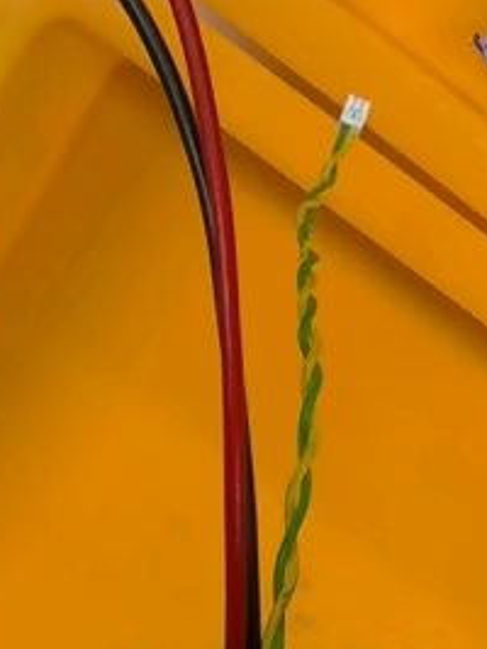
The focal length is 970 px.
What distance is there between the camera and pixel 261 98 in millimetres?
200

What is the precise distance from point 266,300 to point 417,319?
0.140 feet

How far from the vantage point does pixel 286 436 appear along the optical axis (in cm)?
28.3

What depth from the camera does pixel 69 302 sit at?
0.282 m

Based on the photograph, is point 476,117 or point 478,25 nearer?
point 476,117

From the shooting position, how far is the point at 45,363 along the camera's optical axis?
11.32 inches

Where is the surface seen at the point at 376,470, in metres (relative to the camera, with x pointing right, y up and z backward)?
(0.039, -0.043, -0.282)

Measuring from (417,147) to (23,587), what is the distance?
0.634ft

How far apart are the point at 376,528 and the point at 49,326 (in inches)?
4.50

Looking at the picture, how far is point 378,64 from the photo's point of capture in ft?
0.641

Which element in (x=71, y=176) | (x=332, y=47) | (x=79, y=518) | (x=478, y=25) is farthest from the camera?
(x=79, y=518)

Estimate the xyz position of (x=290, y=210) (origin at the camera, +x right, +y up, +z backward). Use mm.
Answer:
(13, 31, -269)

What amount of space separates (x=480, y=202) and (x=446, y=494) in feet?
0.366

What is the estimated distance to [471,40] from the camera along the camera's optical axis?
25.2 cm

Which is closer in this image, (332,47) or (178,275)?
(332,47)

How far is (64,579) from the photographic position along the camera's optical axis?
30.3cm

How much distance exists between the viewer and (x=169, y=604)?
30.0 cm

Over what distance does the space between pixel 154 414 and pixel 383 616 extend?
95mm

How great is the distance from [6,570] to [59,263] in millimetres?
102

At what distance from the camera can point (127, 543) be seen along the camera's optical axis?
0.297 m

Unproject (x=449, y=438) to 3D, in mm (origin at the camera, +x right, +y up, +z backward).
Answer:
(60, -33, -277)

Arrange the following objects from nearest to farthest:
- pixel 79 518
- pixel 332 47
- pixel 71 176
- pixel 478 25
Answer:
pixel 332 47, pixel 478 25, pixel 71 176, pixel 79 518
